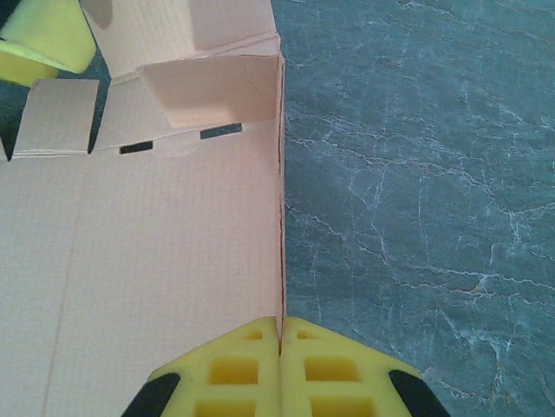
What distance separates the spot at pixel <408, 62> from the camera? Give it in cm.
roughly 23.7 centimeters
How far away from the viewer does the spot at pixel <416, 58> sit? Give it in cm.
roughly 24.0 centimeters
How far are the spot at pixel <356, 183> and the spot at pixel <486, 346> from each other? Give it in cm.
roughly 10.2 centimeters
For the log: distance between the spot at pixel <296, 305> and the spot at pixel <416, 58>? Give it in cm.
roughly 19.2 centimeters
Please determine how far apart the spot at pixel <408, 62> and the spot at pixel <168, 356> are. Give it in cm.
roughly 23.3 centimeters
